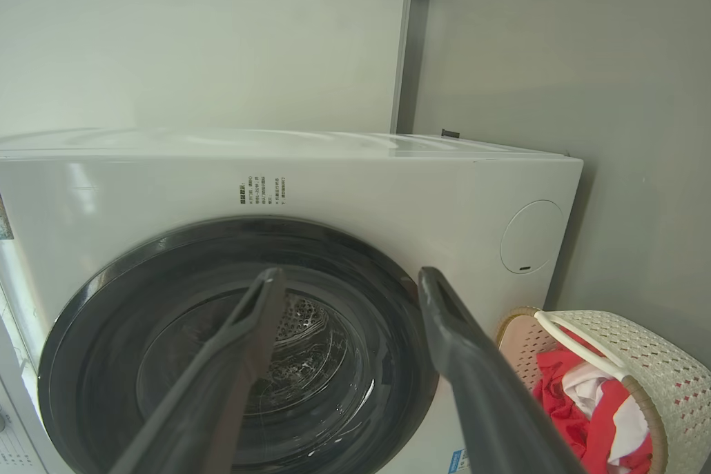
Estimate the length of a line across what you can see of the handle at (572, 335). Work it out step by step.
True size ≈ 11.8 cm
Opposite edges: (538, 311), (627, 375)
Size in the image = √((627 − 538)² + (375 − 311)²) = 110 px
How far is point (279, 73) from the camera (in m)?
0.84
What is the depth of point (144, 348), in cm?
41.3
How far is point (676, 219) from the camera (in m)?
0.37
